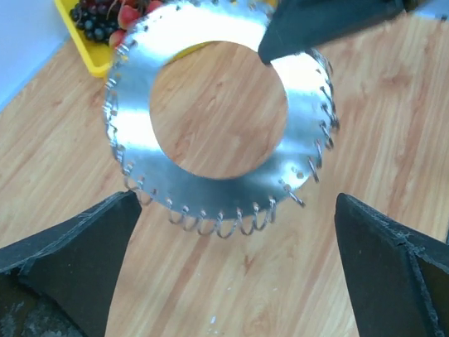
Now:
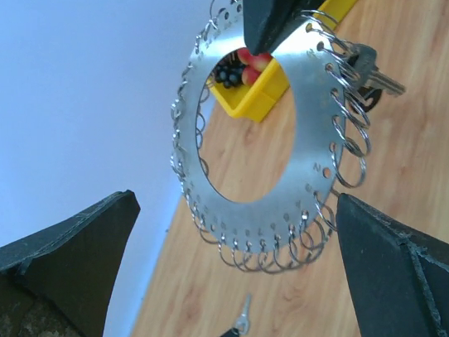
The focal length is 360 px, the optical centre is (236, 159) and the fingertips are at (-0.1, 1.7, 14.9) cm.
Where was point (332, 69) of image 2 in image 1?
[326, 109]
